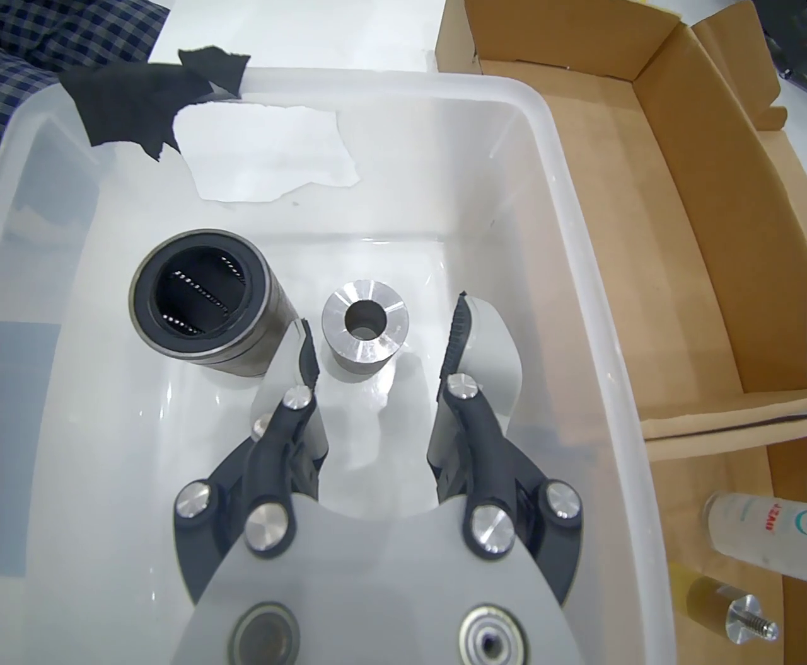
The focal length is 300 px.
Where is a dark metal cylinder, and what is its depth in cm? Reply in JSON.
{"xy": [209, 301], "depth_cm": 14.4}
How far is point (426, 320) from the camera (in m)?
0.19
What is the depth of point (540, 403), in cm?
11.6
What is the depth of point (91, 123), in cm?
10.5
